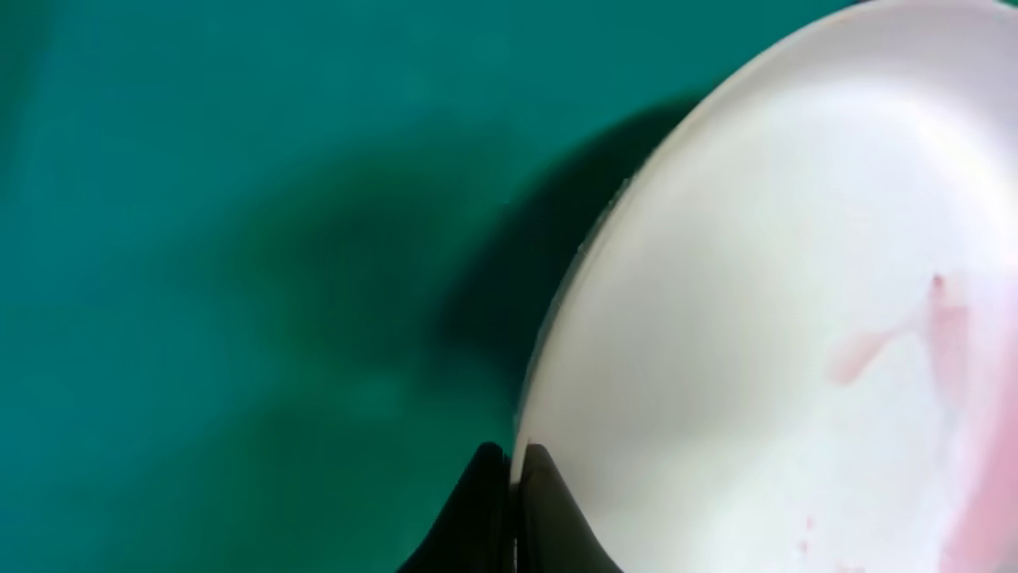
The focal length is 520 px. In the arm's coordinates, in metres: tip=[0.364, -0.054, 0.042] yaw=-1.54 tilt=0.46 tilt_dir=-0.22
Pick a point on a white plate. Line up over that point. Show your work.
White plate: at (764, 319)
Where the gripper would land: (488, 408)
Gap right in the picture ≈ 0.063 m
Gap up in the picture ≈ 0.026 m
Picture right, in the arm's axes = (cos(yaw), sin(yaw)) = (cos(-1.54), sin(-1.54)) = (0.031, -1.000)
Picture up, in the arm's axes = (-sin(yaw), cos(yaw)) = (1.000, 0.031)
Move = gap right × picture right + gap up × picture up = 0.063 × (0.031, -1.000) + 0.026 × (1.000, 0.031) = (0.028, -0.062) m
Goal = tip + move = (0.364, -0.054) + (0.028, -0.062) = (0.392, -0.116) m
Distance to move = √(0.028² + (-0.062)²) = 0.068 m
Lined up before moving (within 0.02 m)? 0.068 ≥ 0.02, so no
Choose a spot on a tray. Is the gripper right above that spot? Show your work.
Tray: at (732, 303)
Where the gripper would land: (488, 408)
Gap right in the picture ≈ 0.053 m
Gap up in the picture ≈ 0.030 m
Picture right, in the arm's axes = (cos(yaw), sin(yaw)) = (cos(-1.54), sin(-1.54)) = (0.031, -1.000)
Picture up, in the arm's axes = (-sin(yaw), cos(yaw)) = (1.000, 0.031)
Move = gap right × picture right + gap up × picture up = 0.053 × (0.031, -1.000) + 0.030 × (1.000, 0.031) = (0.032, -0.052) m
Goal = tip + move = (0.364, -0.054) + (0.032, -0.052) = (0.396, -0.106) m
Distance to move = √(0.032² + (-0.052)²) = 0.061 m
Lined up (within 0.02 m)? 0.061 ≥ 0.02, so no
